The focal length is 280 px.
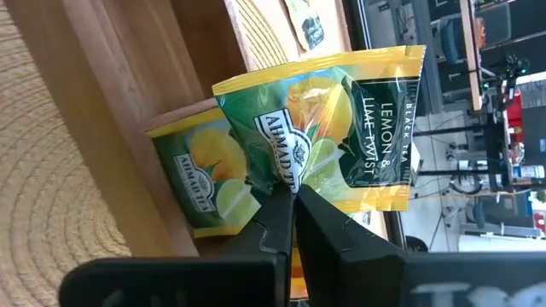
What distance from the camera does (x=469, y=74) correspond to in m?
2.304

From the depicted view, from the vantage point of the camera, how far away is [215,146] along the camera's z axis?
0.121 metres

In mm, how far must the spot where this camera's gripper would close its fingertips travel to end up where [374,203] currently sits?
35

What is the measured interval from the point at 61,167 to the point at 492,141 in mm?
3259

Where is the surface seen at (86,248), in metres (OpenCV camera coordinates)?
(-0.084, 0.044, 0.125)

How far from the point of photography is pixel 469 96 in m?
2.382

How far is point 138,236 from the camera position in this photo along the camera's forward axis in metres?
0.141

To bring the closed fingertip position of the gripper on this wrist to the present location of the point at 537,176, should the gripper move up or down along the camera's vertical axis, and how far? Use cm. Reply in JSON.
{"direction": "down", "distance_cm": 18.7}

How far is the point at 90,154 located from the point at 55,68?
0.040m

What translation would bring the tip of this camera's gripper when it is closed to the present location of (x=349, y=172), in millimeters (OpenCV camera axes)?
(22, -10, 6)

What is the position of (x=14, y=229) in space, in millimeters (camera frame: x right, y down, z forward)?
(-100, 30, 107)

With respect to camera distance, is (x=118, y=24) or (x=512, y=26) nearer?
(x=118, y=24)

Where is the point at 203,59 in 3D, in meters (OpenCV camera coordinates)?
(-0.042, -0.056, 0.169)

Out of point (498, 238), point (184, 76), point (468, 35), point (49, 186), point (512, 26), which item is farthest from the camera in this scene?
point (498, 238)

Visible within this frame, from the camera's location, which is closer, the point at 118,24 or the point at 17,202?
the point at 17,202

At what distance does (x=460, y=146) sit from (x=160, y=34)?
4.335 metres

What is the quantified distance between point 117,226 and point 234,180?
64 millimetres

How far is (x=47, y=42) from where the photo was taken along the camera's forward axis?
0.391 feet

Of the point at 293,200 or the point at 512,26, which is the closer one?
the point at 293,200

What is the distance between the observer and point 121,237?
136mm

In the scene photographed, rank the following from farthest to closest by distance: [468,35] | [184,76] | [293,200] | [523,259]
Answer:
[468,35], [184,76], [293,200], [523,259]

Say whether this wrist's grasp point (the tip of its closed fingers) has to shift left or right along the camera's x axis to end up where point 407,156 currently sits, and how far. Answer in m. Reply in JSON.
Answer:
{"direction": "right", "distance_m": 0.045}

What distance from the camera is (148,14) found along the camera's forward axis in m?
0.154

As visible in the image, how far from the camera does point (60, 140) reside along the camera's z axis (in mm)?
120

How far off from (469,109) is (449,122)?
0.661 meters

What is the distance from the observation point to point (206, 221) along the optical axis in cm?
13.5

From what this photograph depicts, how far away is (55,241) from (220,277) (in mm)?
121
